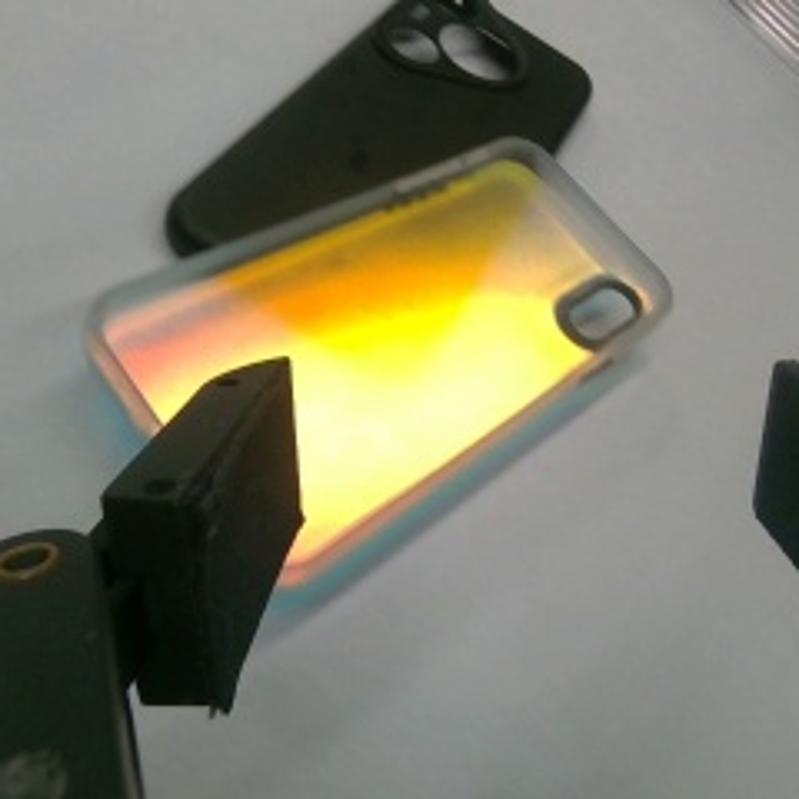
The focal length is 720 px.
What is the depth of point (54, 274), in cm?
17.2
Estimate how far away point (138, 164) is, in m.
0.195
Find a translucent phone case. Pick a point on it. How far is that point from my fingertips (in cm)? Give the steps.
Where the fingertips would meet: at (521, 441), depth ~ 11.2 cm
Translucent phone case: at (454, 291), depth ~ 20.5 cm
Forward = object depth - fingertip depth = 20.5 - 11.2 = 9.3 cm
Right of the fingertips ~ -1.0 cm
Down from the fingertips ~ -3.7 cm
Distance = sqrt(forward**2 + right**2 + down**2) = sqrt(9.3**2 + (-1.0)**2 + (-3.7)**2) = 10.1 cm
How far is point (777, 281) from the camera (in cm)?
26.9
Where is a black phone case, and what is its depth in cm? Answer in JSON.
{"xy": [391, 108], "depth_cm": 22.4}
